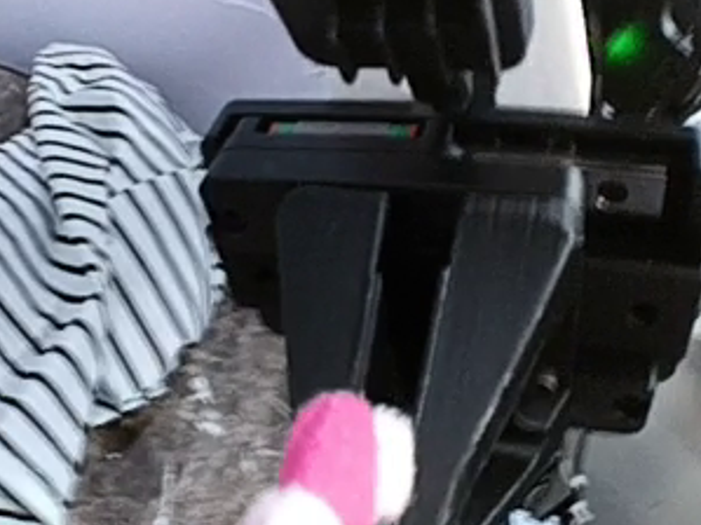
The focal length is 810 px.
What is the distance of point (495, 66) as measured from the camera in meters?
0.113

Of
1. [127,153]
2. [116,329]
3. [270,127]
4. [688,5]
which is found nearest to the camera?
[270,127]

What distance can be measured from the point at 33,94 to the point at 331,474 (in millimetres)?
567

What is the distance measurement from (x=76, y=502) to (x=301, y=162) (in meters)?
0.306

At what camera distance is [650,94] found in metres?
0.236

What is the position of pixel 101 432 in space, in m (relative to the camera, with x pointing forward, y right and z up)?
(0.423, -0.137, -0.093)

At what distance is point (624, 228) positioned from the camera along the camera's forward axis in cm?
15.1

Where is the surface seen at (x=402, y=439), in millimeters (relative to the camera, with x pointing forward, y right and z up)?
(106, 7, -23)

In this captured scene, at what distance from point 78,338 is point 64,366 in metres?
0.018

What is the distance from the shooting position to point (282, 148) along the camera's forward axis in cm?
15.0

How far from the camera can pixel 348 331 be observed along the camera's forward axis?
0.128m

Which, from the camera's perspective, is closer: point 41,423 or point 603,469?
point 41,423

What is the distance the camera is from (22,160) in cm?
48.6

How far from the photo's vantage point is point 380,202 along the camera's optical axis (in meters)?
0.136

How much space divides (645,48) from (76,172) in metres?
0.361

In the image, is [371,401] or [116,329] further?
[116,329]

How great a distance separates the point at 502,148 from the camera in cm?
14.6

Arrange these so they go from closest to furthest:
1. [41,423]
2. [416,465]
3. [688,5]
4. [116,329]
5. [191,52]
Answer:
[416,465] < [688,5] < [41,423] < [116,329] < [191,52]

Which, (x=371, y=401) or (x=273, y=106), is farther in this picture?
(x=273, y=106)

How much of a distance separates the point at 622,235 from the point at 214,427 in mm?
354

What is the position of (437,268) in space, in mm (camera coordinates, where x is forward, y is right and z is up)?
(139, 15, -1)

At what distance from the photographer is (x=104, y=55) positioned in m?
0.615

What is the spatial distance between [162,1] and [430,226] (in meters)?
0.576
